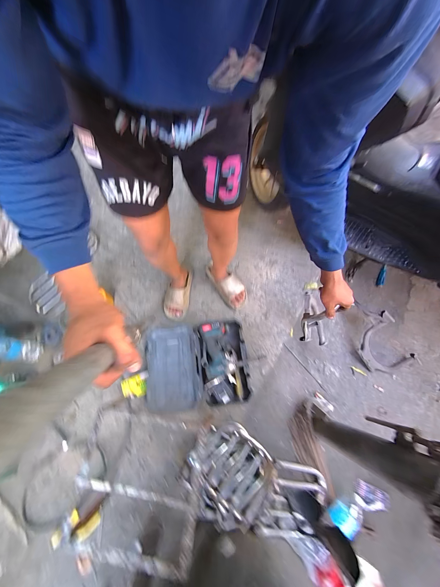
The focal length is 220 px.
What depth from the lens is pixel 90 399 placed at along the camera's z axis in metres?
1.041

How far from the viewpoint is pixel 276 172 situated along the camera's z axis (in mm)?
833

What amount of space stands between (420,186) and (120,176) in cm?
96.4

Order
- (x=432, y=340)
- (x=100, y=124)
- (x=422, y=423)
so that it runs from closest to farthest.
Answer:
(x=100, y=124), (x=422, y=423), (x=432, y=340)

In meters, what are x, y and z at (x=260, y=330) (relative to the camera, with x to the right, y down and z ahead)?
(0.205, 0.189, 1.132)

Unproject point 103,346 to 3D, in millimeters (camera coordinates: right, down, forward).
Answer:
(-138, 63, 264)

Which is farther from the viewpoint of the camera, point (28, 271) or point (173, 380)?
point (28, 271)

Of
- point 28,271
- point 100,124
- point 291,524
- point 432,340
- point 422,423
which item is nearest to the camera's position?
point 100,124

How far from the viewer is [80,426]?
99.8cm

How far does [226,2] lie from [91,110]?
372mm

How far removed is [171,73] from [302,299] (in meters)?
1.073

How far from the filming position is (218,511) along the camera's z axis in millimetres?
805

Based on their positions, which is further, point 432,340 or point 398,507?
point 432,340

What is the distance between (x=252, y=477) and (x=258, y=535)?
14.9 centimetres

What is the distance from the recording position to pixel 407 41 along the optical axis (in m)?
0.185

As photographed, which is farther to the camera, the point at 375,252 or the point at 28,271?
the point at 28,271

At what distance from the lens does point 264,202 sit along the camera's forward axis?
1.300 meters

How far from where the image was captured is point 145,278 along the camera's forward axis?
125.2 cm

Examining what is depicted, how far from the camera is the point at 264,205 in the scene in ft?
4.203

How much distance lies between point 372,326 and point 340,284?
66.9 centimetres

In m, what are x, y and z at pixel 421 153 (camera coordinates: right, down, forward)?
(0.689, -0.478, 0.766)

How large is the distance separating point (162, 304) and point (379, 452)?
98.9cm

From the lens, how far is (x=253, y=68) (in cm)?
24.7
